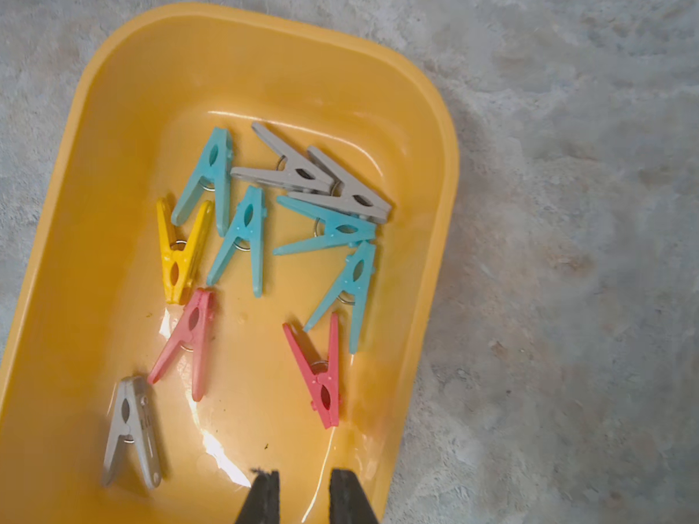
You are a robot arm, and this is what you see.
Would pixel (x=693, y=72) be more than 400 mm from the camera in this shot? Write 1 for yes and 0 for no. 0
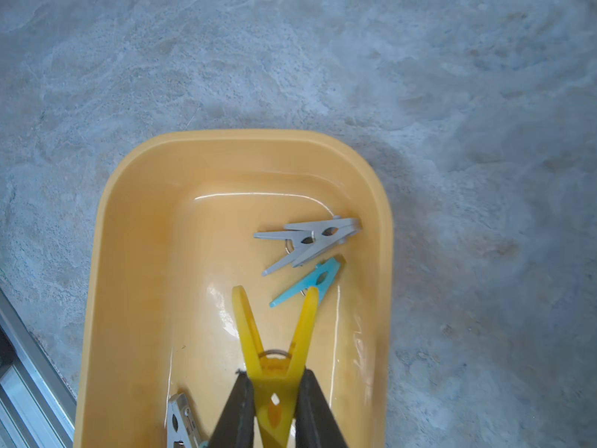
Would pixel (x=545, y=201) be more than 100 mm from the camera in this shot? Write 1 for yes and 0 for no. 1
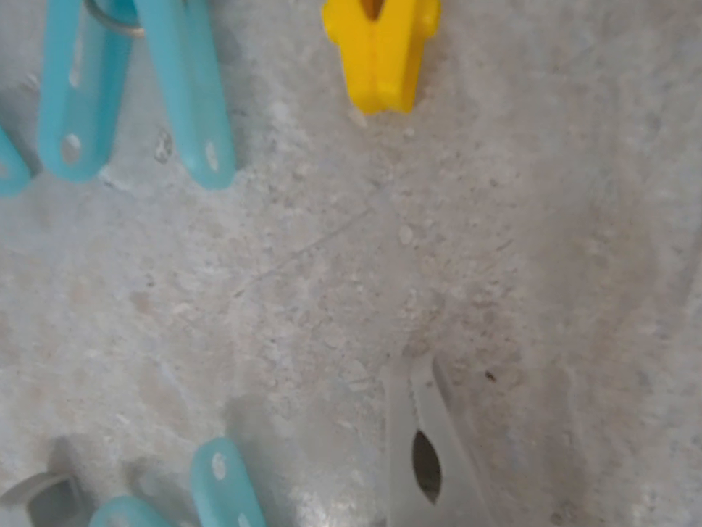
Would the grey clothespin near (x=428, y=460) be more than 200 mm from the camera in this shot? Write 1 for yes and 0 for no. 0
